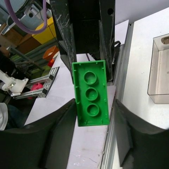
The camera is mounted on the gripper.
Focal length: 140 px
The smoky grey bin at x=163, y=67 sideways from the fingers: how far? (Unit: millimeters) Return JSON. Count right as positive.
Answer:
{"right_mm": 220}
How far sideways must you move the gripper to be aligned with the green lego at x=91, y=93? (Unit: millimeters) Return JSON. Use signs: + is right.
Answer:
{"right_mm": -4}
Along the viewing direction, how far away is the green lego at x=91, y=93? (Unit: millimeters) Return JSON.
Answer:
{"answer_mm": 139}
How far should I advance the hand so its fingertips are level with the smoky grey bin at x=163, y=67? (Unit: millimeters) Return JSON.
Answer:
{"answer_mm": 274}
